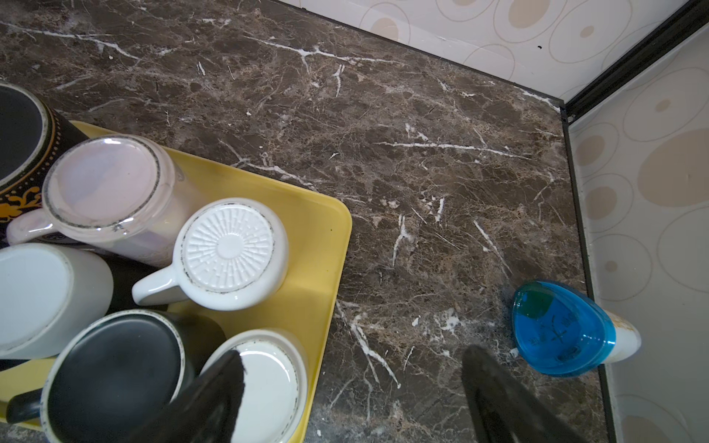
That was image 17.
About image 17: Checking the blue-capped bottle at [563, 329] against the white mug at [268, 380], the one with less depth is the white mug.
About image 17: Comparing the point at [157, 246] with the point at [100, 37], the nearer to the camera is the point at [157, 246].
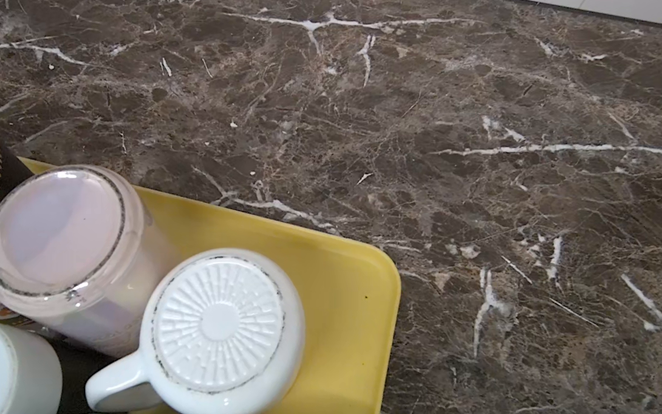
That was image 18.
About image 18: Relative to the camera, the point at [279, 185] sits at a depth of 37.1 cm.
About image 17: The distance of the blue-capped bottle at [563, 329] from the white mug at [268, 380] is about 30.1 cm.
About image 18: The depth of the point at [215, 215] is 34.7 cm.
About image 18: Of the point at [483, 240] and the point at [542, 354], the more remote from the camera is the point at [483, 240].
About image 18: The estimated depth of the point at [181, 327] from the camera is 21.4 cm.
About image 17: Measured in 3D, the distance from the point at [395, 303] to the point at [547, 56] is 52.7 cm.
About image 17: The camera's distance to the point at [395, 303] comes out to 30.6 cm.
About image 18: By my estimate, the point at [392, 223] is 35.5 cm from the camera.
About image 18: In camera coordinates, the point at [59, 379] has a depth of 20.9 cm.
